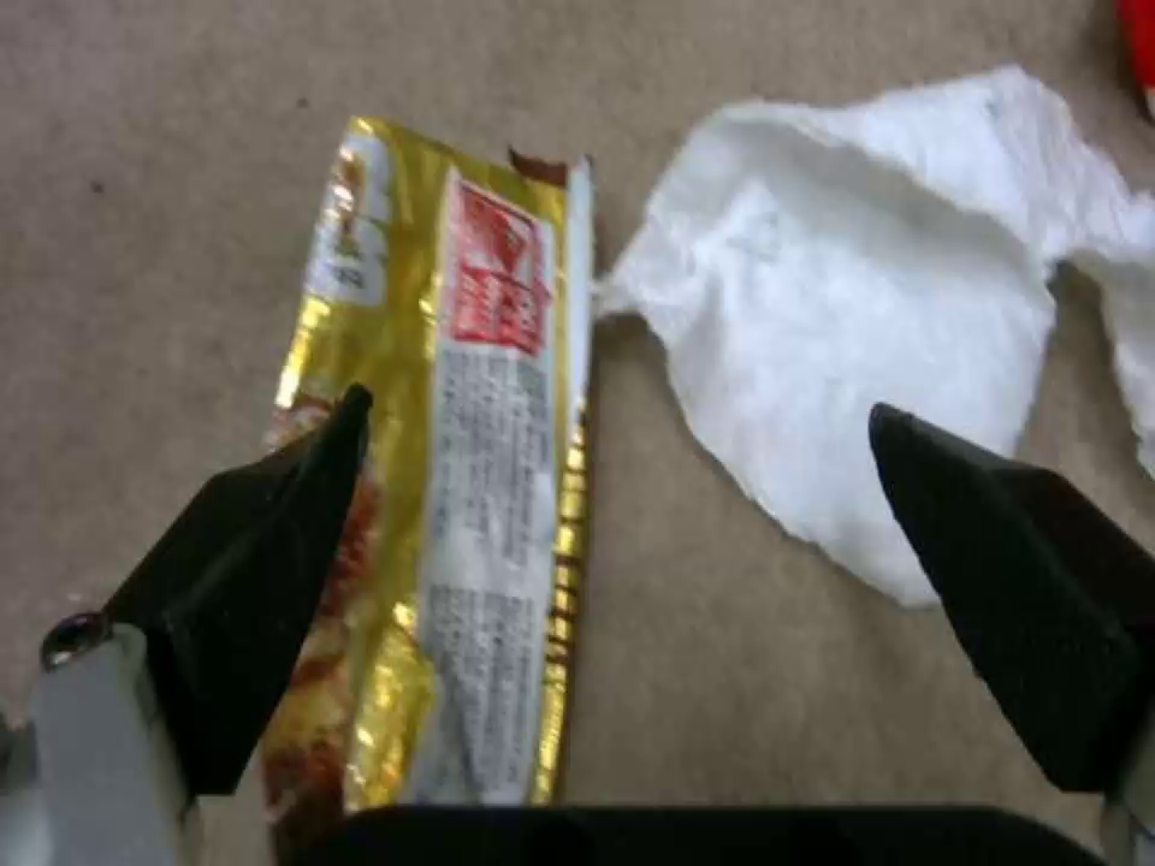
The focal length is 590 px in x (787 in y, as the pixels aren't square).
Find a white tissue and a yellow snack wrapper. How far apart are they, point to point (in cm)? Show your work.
White tissue: pixel (865, 313), depth ~ 16.2 cm
Yellow snack wrapper: pixel (481, 480), depth ~ 14.5 cm
Difference across the image ~ 10.9 cm
Depth difference = 16.2 - 14.5 = 1.7 cm
Total distance = sqrt(difference across the image**2 + depth difference**2) = sqrt(10.9**2 + 1.7**2) = 11.0 cm
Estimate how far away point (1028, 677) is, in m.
0.081
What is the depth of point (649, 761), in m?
0.141
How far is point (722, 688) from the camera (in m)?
0.144
